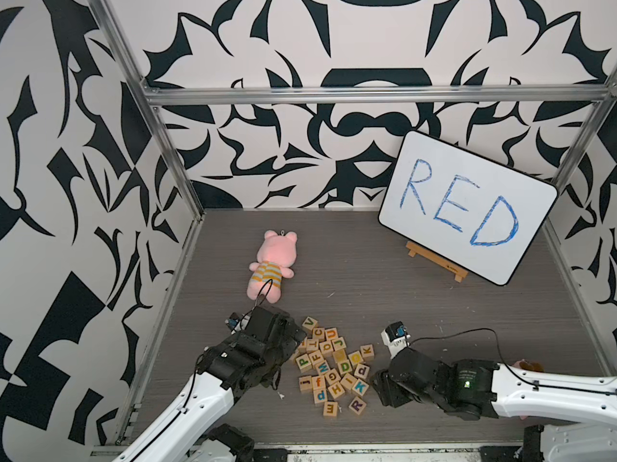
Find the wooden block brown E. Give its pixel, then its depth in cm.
(330, 408), 80.9 cm
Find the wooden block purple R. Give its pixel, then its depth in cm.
(357, 405), 81.1 cm
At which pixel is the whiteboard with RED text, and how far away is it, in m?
(483, 215), 0.958 m
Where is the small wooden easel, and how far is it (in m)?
(460, 272), 1.019 m
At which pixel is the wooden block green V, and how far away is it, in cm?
(309, 323), 93.7 cm
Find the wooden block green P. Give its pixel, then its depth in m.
(303, 362), 0.874 m
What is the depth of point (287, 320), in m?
0.64
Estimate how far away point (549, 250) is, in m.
1.14
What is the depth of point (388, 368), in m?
0.61
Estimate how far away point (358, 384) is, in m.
0.84
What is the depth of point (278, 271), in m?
1.01
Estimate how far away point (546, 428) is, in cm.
65.7
